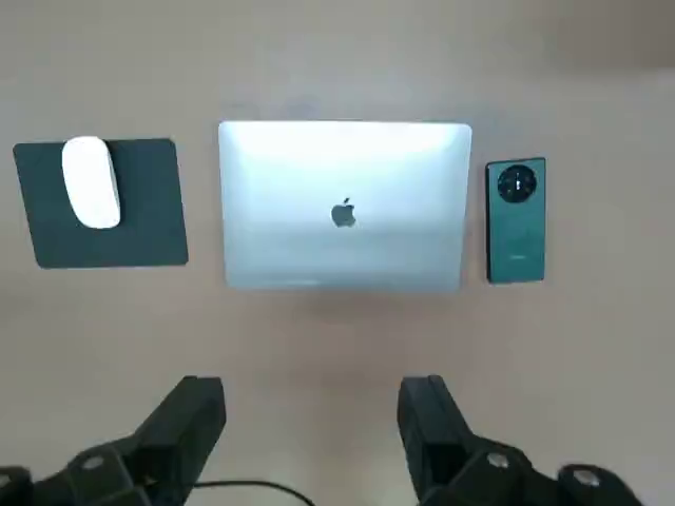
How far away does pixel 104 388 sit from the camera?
0.592 m

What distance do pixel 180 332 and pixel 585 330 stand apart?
22.05 inches

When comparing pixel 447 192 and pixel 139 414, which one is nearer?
pixel 447 192

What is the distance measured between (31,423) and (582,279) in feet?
2.690

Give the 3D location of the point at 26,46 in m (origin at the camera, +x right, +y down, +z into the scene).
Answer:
(-0.375, -0.252, 0.484)

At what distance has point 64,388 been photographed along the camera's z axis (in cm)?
59.3

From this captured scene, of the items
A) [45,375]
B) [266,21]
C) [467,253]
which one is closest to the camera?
[266,21]

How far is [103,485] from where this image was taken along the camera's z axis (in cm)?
8.4

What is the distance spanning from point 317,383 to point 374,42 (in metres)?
0.451

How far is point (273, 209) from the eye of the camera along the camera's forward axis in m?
0.517

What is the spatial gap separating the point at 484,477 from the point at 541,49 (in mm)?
527

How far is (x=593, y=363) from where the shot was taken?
568mm

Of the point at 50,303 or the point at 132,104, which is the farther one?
the point at 50,303

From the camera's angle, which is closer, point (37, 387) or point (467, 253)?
point (467, 253)

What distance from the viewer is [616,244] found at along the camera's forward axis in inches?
20.74

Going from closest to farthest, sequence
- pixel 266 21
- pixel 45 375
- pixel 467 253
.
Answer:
pixel 266 21 → pixel 467 253 → pixel 45 375

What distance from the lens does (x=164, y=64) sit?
1.595 feet

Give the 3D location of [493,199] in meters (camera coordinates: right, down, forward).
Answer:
(0.189, -0.072, 0.506)

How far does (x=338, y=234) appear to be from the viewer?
52.3cm

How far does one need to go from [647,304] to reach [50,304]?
81.8 cm

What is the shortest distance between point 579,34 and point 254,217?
1.453 ft

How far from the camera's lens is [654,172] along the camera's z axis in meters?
0.505

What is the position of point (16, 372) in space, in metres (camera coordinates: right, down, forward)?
(-0.472, 0.168, 0.588)
